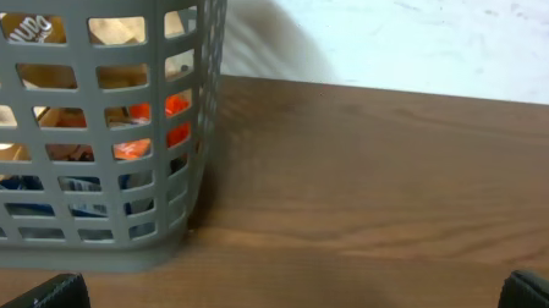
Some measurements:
Not the pixel distance, the real one: how far is the spot at pixel [296, 135] from the spot at pixel [325, 259]?
[a] 14cm [b] 20cm [c] 10cm [d] 28cm
Answer: b
Guess how far the spot at pixel [72, 53] is from the lens.
[a] 37cm [b] 26cm [c] 18cm
Answer: c
How long would a straight line from the spot at pixel [72, 53] to the spot at pixel [324, 176] be?
[a] 137cm [b] 29cm [c] 62cm
Answer: b
Is the spot at pixel [325, 259] located more distant from the camera compared to the spot at pixel [476, 168]?
[a] No [b] Yes
Answer: a
